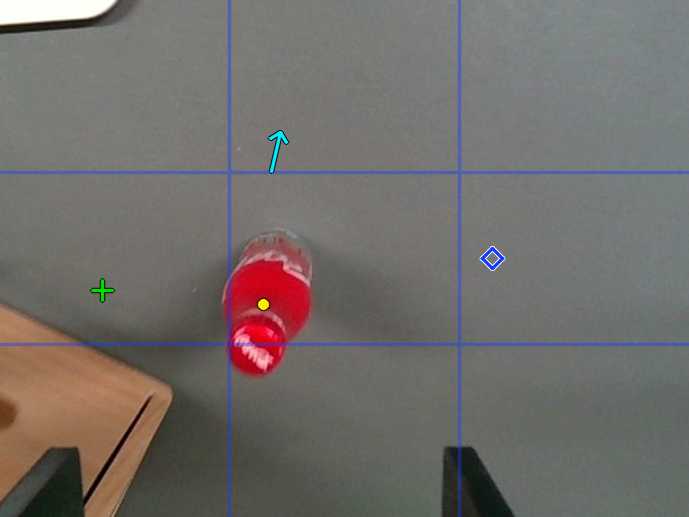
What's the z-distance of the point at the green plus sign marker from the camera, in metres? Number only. 0.475
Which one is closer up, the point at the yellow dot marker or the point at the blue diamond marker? point at the yellow dot marker
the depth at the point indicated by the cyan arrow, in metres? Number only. 0.456
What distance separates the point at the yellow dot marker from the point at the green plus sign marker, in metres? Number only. 0.199
